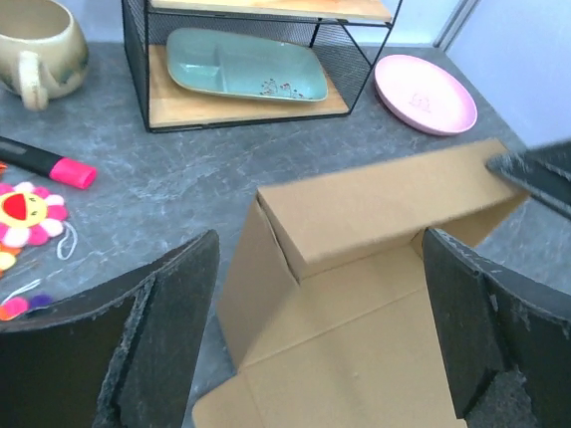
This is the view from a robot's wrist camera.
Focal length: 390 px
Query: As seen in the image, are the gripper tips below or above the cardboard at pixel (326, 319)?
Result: above
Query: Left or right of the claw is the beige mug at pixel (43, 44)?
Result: left
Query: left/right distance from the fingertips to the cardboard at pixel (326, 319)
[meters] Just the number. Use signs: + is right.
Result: 0.004
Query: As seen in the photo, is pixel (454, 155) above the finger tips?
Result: yes
